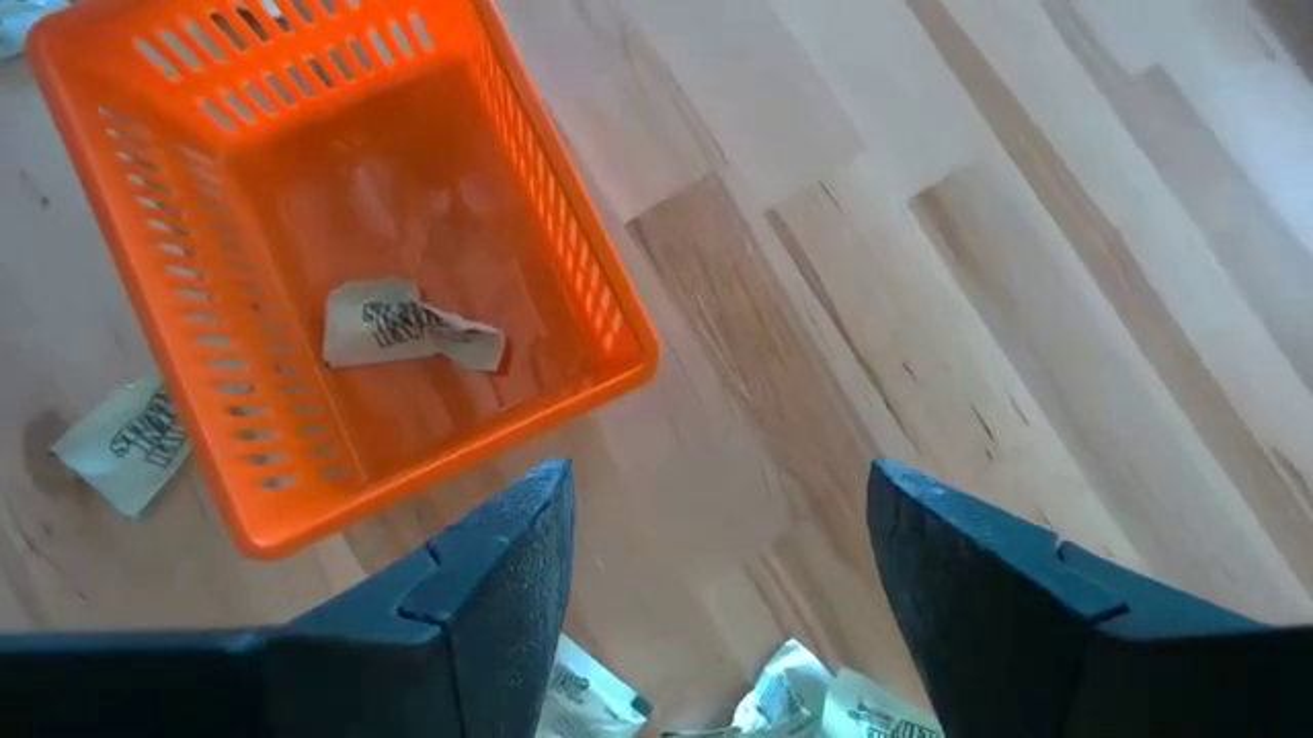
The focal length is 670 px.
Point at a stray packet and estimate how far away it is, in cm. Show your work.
Location: (380, 324)
Edges: (327, 321), (491, 326)
Span in the image = √((491 - 327)² + (326 - 321)²) = 164 px
Actual span ≈ 5.3 cm
Depth = focal length × actual span / span in the image = 670 × 5.3 / 164 = 21.7 cm
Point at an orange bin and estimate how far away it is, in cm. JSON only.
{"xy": [312, 140], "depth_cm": 22.8}
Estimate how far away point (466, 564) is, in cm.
7.1
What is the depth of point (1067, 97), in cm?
24.5
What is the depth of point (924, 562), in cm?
8.7
